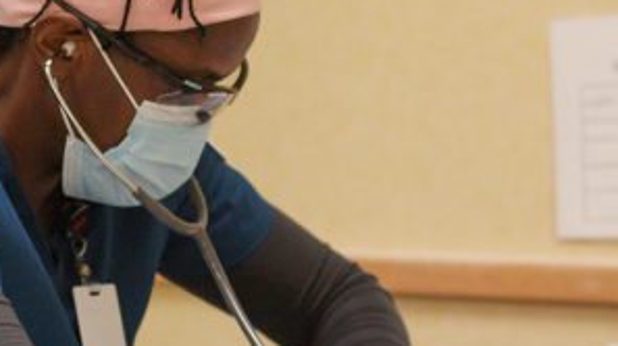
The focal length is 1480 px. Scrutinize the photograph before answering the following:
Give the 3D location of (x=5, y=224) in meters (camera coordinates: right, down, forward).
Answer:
(-0.26, 0.04, 1.25)

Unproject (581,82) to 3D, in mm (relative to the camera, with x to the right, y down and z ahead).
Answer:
(404, -135, 2235)

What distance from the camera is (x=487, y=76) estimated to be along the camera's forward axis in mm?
2290

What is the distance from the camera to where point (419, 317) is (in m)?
2.35

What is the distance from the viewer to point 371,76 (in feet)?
7.75

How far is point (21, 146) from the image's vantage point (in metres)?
1.31

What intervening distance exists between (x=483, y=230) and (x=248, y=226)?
0.79 m

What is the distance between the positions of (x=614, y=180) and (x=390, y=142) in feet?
1.16

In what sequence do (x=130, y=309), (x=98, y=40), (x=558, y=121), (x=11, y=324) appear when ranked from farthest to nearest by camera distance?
(x=558, y=121)
(x=130, y=309)
(x=98, y=40)
(x=11, y=324)

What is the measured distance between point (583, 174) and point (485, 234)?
178 millimetres

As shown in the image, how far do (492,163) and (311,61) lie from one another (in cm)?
34

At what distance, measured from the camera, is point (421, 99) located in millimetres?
2335

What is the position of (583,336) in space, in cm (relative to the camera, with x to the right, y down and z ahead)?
(41, 25, 227)

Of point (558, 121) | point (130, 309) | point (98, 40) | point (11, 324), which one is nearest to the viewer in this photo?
point (11, 324)

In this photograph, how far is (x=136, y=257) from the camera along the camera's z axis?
1.50 meters

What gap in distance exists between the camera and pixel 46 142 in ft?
4.33

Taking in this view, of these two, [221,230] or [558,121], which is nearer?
[221,230]

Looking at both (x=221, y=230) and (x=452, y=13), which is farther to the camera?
(x=452, y=13)

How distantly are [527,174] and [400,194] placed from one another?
0.21 meters

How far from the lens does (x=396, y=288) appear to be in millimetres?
2337

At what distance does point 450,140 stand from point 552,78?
185mm

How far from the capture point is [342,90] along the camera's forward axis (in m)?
2.39
